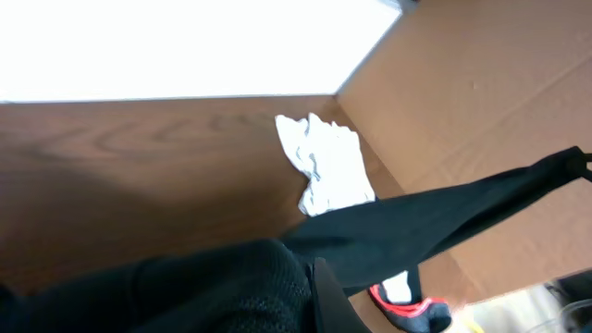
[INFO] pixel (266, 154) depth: 75.1 centimeters.
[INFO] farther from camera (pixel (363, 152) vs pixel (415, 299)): Pixel (363, 152).
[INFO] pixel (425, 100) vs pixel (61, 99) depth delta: 37.6 centimeters.
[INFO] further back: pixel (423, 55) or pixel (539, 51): Pixel (423, 55).
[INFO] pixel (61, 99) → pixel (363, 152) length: 80.5 centimeters.
